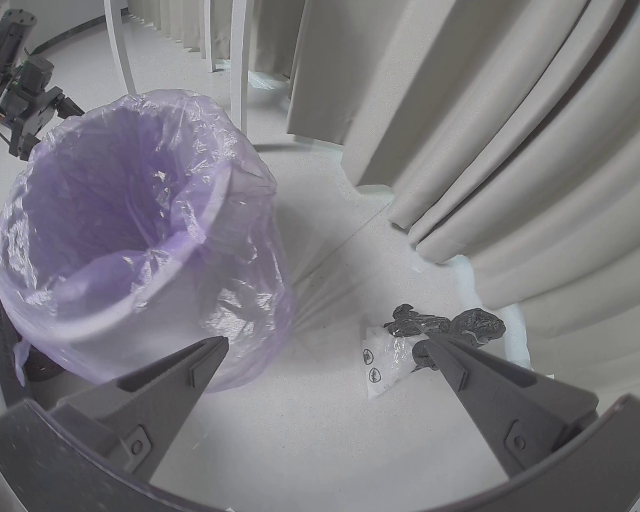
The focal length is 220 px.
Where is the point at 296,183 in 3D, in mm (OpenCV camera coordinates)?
(-51, -155, 453)

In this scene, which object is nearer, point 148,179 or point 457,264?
point 148,179

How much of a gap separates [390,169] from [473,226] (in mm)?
208

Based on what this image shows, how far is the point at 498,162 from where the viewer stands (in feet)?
0.686

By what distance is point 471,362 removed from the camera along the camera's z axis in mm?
64

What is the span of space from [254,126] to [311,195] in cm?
27.0

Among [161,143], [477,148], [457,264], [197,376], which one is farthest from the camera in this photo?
[457,264]

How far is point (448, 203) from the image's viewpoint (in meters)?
0.300

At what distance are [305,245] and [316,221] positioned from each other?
5.9 cm

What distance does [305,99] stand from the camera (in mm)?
400

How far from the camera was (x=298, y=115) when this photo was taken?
0.435 meters

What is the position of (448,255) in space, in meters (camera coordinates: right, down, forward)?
(0.245, 0.004, 0.378)

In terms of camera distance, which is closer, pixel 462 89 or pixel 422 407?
pixel 462 89

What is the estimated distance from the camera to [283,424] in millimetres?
279

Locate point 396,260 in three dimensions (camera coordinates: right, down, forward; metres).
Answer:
(0.155, 0.011, 0.430)

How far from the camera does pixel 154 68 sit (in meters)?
0.541

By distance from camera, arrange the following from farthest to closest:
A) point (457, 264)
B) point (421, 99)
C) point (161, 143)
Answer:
point (457, 264) → point (421, 99) → point (161, 143)

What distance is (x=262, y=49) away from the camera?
0.514 metres

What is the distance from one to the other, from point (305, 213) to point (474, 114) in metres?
0.333

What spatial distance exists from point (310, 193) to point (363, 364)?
0.342 metres

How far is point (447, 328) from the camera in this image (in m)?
0.259

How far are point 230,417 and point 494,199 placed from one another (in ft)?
1.592

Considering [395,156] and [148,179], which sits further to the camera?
[395,156]
